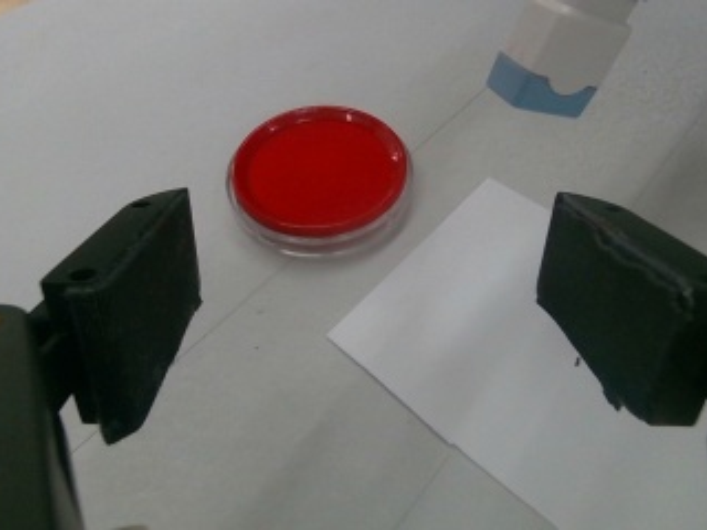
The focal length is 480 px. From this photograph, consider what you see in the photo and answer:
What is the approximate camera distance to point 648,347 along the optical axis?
0.064 meters

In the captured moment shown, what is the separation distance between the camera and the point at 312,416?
0.159 m

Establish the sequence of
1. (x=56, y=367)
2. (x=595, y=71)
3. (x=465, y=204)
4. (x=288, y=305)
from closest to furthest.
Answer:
(x=56, y=367) < (x=595, y=71) < (x=288, y=305) < (x=465, y=204)

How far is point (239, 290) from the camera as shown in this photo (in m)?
0.188

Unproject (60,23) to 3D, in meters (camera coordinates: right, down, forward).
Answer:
(-0.193, -0.160, 0.308)

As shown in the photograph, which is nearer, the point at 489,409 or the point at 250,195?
the point at 489,409

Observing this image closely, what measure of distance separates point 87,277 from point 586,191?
20.5 centimetres

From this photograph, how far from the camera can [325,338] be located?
0.175 m

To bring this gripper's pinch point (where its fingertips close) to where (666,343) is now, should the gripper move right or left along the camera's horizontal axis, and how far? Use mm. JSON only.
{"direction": "right", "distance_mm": 38}

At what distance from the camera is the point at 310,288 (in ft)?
0.616

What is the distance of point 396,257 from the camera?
0.640ft

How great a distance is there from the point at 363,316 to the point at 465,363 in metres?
0.040

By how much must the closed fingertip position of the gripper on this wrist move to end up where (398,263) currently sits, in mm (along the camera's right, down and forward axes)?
(17, 4, 85)

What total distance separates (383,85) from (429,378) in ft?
0.546

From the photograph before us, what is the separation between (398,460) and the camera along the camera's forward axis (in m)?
0.151

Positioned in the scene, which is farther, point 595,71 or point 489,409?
point 489,409

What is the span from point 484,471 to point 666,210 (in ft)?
0.455

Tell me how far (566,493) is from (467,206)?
0.378ft

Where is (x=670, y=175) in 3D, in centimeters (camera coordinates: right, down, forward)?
(14.2, -4.0, 21.8)

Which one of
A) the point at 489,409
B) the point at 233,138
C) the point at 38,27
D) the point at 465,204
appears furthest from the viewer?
the point at 38,27

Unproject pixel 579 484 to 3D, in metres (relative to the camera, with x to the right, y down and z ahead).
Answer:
(0.068, 0.066, 0.146)

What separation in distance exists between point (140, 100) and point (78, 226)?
0.089m

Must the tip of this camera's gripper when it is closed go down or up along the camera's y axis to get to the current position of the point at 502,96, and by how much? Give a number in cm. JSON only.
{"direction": "up", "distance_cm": 3.4}

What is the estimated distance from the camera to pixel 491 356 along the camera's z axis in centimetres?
17.0

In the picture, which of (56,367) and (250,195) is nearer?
(56,367)

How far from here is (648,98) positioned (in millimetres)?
249

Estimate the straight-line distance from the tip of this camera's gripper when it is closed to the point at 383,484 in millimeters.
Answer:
82
